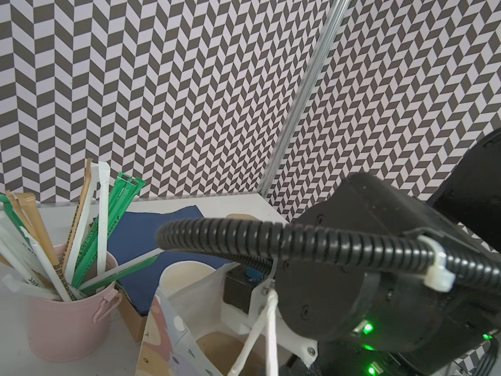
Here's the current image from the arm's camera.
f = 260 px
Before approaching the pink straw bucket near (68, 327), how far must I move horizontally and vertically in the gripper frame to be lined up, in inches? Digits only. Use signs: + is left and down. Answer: [9.2, 6.5]
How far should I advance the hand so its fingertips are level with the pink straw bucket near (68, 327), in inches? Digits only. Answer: 6.9
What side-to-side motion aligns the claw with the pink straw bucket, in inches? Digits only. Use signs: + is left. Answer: 9.2
